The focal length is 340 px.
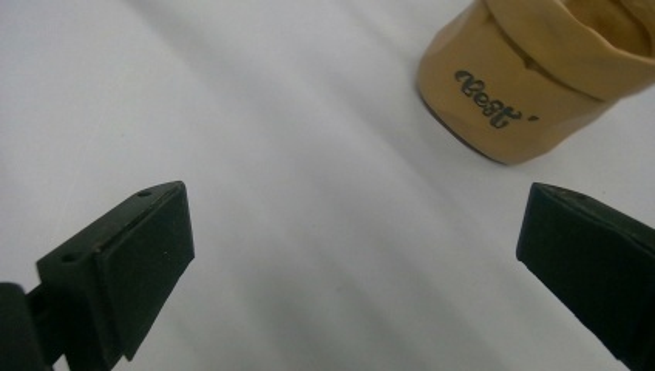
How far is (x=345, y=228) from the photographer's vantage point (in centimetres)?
15.1

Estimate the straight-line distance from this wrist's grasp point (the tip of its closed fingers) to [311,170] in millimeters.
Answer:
51

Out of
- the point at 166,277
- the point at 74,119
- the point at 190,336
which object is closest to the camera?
the point at 166,277

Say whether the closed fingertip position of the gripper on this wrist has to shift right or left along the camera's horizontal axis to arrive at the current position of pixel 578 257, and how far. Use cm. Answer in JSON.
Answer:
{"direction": "right", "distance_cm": 4.7}

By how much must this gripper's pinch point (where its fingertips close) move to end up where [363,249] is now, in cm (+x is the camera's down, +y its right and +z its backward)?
(2.2, 0.7, -3.7)

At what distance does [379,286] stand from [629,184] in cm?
16.1

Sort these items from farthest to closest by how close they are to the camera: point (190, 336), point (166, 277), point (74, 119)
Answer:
1. point (74, 119)
2. point (190, 336)
3. point (166, 277)

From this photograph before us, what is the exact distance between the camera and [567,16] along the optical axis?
4.35 inches

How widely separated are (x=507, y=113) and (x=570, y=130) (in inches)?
1.17

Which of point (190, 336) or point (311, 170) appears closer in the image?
point (190, 336)

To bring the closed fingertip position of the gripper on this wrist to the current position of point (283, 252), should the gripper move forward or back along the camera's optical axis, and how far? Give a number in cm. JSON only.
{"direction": "forward", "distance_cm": 3.0}

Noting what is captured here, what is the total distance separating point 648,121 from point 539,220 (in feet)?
0.663

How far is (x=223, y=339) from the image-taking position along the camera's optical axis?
0.127 meters

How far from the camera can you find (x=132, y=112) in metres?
0.155

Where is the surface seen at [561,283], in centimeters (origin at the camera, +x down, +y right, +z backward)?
(2.3, 5.5, -7.8)

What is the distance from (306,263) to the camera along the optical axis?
14.3 cm

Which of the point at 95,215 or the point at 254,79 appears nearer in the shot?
the point at 95,215

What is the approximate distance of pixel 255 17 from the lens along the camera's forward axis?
18.9 cm

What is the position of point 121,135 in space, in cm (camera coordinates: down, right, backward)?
(-2.2, -9.2, -15.0)

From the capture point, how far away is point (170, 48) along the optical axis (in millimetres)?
172

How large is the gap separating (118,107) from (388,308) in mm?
152

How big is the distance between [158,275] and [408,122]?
14.3cm

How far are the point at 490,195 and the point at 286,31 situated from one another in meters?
0.142

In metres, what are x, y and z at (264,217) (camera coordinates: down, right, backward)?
(0.014, -0.027, -0.147)

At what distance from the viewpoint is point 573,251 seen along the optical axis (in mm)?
75

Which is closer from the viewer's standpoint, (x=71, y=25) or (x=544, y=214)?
(x=544, y=214)

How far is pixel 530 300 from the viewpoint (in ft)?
0.502
